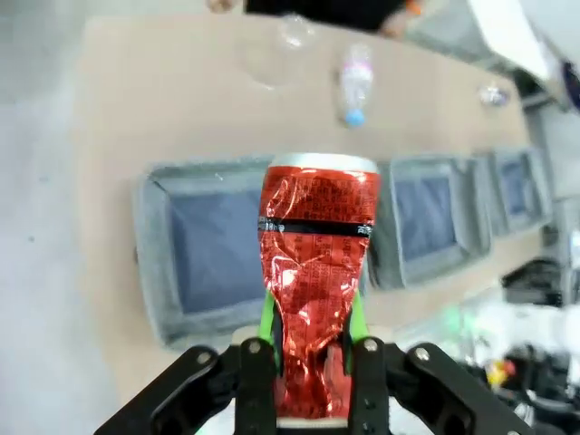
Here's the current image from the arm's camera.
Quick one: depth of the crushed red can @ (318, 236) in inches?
4.8 in
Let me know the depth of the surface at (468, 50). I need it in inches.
82.6 in
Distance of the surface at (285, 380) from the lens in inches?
4.9 in
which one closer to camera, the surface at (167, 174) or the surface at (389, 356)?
the surface at (389, 356)
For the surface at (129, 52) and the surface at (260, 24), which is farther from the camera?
the surface at (260, 24)
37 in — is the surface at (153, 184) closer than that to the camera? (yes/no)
yes
